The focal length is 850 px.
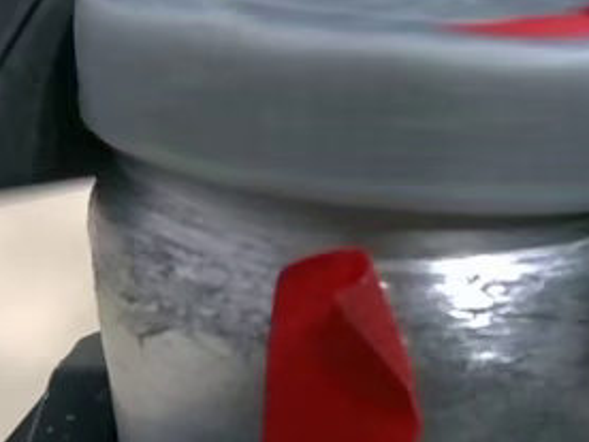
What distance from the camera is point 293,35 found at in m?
0.05

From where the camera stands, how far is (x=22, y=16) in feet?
0.21

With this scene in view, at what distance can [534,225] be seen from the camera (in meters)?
0.06

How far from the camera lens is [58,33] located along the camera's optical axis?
66mm

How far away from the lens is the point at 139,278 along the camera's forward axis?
0.200 ft

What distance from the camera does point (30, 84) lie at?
0.06 metres

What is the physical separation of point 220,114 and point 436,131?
1.4cm

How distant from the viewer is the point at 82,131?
0.226 ft

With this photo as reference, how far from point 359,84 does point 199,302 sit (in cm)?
1.8

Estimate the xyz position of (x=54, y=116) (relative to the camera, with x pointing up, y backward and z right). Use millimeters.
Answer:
(8, -66, -19)

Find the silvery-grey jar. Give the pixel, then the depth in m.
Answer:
(485,419), 0.056 m

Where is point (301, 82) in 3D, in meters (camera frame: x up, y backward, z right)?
(0.009, -0.054, 0.000)

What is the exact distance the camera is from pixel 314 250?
2.20 inches
